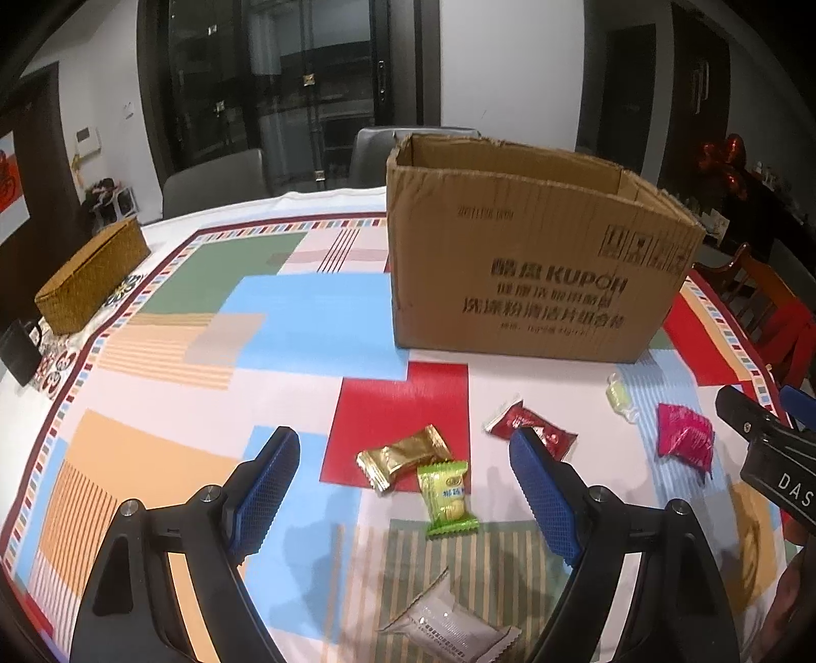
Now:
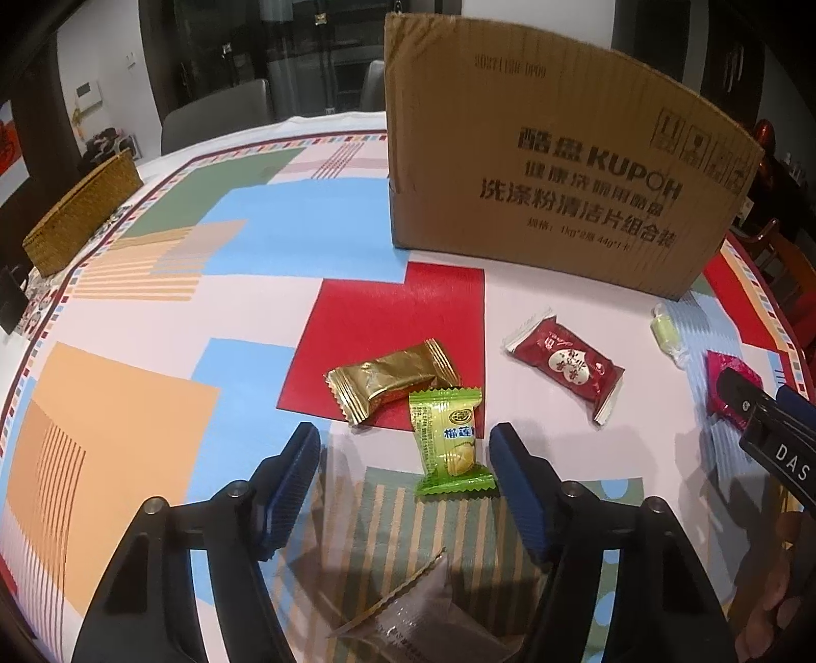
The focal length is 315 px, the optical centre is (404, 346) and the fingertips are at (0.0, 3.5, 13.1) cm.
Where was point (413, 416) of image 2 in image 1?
[420, 482]
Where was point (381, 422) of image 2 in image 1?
[398, 488]
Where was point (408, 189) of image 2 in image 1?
[407, 306]
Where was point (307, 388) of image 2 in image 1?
[342, 467]
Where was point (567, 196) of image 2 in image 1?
[531, 304]
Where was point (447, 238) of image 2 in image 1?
[438, 339]
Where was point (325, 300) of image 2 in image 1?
[346, 396]
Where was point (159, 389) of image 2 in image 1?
[211, 466]
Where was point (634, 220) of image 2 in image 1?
[587, 313]
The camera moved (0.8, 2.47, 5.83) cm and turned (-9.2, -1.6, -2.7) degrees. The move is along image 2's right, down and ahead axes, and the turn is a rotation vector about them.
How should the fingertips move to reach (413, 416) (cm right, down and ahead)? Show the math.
In image 1: (420, 482)
Lens distortion: too large to triangulate
Depth by eye ~ 13.0 cm
Right of the camera = (x - centre x) * depth / focal length = (413 - 404) * 13.0 / 315 = 0.4 cm
Down from the camera = (y - centre y) * depth / focal length = (416 - 346) * 13.0 / 315 = 2.9 cm
From the fingertips = (right, down, depth) - fingertips = (0.4, 2.9, 13.0) - (0.0, 3.5, 13.1) = (0.4, -0.6, -0.1) cm
If I closed now, would that point be between the fingertips? yes
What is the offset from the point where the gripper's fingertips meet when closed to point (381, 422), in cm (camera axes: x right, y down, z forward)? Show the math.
In image 1: (398, 488)
Lens distortion: small
Corrected for the turn = (398, 488) rotated by (9.2, 1.6, 2.7) degrees = (402, 431)
Shift in x = 402 - 381 = 21 px
Pixels from centre = 402 - 404 = -2 px
Depth = (focal length * move right - pixels from centre * move ahead) / shift = (315 * 0.8 - (-2) * 5.83) / 21 = (252 - (-11.66)) / 21 = 263.66 / 21 = 12.6 cm
Right of the camera = (x - centre x) * depth / focal length = (381 - 404) * 12.6 / 315 = -0.9 cm
Down from the camera = (y - centre y) * depth / focal length = (422 - 346) * 12.6 / 315 = 3.0 cm
From the fingertips = (right, down, depth) - fingertips = (-0.9, 3.0, 12.6) - (0.0, 3.5, 13.1) = (-0.9, -0.5, -0.5) cm
If I closed now, would that point be between the fingertips? yes
